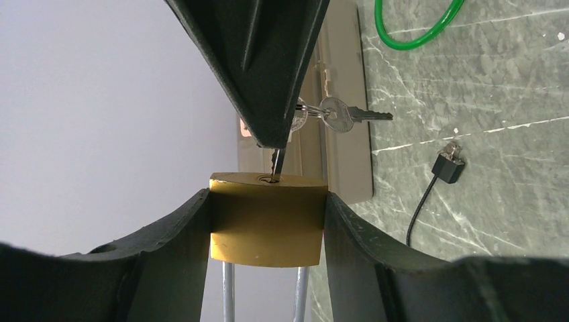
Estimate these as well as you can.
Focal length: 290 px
Estimate the distance from the camera to the point at [377, 110]. [centimeters] Use a full sentence. Measured from the camera, the point at [377, 110] is 54.0 centimetres away.
which one closer to camera, the point at [390, 135] or the point at [90, 26]? Use a full sentence. The nearer to the camera, of the point at [390, 135] and the point at [90, 26], is the point at [390, 135].
Find the distance between the point at [90, 26] and the point at [447, 96]. [centimeters] Use a full sentence. The Euclidean distance from the point at [90, 26] to the point at [447, 96] measures 71.3 centimetres.
Along the viewing direction, how far away is the point at [375, 102]? [centimeters] Use a full sentence. The estimated depth of the point at [375, 102] from the camera is 54.4 centimetres.
Measure how far the point at [377, 110] and the point at [237, 256] are from each other. [centimeters] Use a full sentence. Measured point to point, the point at [377, 110] and the point at [237, 256] are 46.7 centimetres apart.
Would you say the point at [447, 96] is behind the point at [237, 256], depth-wise, from the camera's view? Yep
